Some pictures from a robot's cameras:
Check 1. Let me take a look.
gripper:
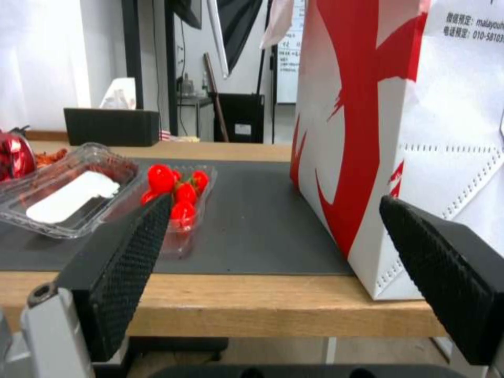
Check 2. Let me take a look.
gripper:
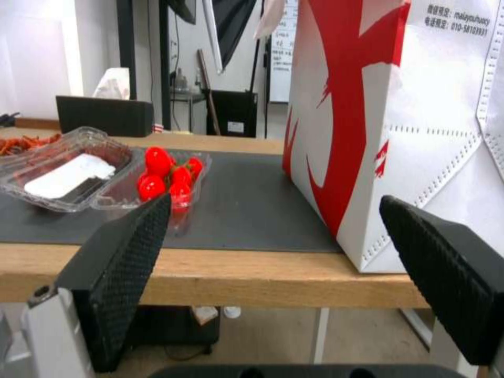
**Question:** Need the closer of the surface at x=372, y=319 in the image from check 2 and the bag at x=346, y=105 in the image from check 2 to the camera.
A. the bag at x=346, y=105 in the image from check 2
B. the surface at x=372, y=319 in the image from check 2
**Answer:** A.

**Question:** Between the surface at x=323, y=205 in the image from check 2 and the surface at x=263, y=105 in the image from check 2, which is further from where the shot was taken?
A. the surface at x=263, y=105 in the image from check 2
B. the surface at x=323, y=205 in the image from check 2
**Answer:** A.

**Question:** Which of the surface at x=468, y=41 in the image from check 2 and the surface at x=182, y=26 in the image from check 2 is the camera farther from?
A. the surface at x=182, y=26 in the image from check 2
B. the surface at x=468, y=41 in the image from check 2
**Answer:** A.

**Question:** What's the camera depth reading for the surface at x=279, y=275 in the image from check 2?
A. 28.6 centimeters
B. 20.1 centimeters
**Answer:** B.

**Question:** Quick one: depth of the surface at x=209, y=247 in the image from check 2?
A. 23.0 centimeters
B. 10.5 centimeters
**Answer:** A.

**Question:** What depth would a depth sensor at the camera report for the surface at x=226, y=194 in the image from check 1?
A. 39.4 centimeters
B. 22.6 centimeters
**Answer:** A.

